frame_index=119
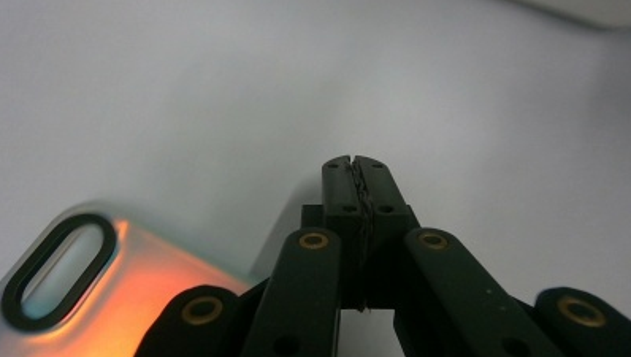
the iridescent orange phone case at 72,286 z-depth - 10.2 centimetres
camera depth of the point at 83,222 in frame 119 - 10.9 centimetres
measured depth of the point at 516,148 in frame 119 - 12.3 centimetres
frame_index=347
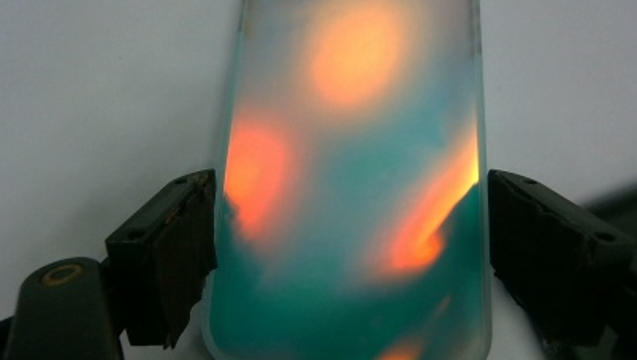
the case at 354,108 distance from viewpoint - 9.1 centimetres
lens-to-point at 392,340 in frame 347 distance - 8.1 centimetres
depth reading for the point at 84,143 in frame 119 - 12.0 centimetres
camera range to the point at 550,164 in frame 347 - 10.7 centimetres
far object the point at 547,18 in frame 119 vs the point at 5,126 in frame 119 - The point at 547,18 in frame 119
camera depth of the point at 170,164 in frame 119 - 11.7 centimetres
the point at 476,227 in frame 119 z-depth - 11.1 centimetres
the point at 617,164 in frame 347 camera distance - 10.7 centimetres
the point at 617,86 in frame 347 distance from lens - 11.3 centimetres
